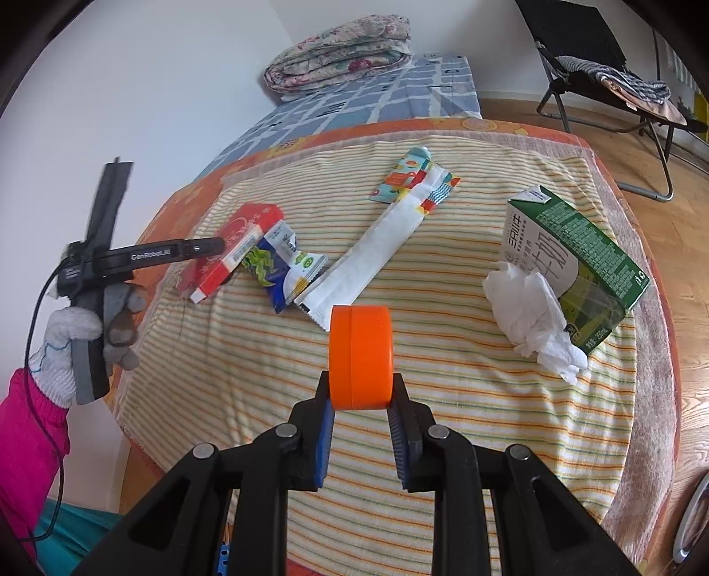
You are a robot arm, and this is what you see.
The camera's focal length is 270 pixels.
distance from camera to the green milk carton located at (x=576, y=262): 5 inches.
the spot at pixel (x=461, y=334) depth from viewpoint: 7 inches.
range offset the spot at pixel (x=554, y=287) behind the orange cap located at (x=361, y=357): 2 inches.
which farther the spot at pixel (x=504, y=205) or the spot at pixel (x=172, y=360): The spot at pixel (x=172, y=360).
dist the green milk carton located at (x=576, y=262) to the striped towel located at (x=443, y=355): 4 inches.
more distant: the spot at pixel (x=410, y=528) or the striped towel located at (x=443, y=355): The striped towel located at (x=443, y=355).
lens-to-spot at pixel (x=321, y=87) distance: 40 inches.
